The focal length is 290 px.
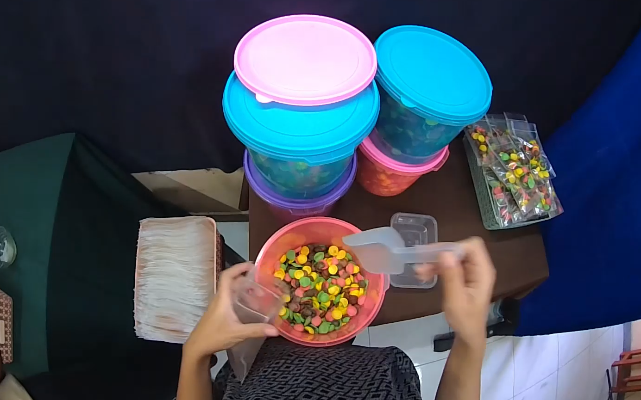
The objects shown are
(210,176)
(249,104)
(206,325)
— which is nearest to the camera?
(206,325)

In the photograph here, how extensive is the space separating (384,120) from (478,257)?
0.28 metres

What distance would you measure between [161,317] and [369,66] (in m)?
0.67

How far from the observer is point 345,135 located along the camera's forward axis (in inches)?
13.46

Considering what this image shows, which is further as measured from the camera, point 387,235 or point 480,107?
point 480,107

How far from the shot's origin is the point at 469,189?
0.70 metres

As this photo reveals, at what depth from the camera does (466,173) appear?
28.31 inches

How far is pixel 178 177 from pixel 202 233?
0.35 m

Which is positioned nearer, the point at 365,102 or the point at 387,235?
the point at 387,235

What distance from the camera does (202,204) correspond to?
1081 mm

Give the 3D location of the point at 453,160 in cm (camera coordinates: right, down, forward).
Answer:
(37.8, -10.5, 73.6)

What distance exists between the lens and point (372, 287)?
0.50 meters

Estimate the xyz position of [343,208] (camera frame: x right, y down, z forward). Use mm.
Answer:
(53, 21, 659)

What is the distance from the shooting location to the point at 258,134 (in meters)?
0.33

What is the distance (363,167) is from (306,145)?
1.089 ft

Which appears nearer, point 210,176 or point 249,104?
point 249,104

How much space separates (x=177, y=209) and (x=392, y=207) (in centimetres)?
90.1

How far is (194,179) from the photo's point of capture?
0.90 m

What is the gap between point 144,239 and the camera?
0.61 meters

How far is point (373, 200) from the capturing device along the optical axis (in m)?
0.68

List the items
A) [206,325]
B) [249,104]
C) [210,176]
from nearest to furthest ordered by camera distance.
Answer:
1. [206,325]
2. [249,104]
3. [210,176]

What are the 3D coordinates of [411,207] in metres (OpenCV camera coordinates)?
(0.229, 0.021, 0.694)

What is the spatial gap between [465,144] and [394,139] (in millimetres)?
398
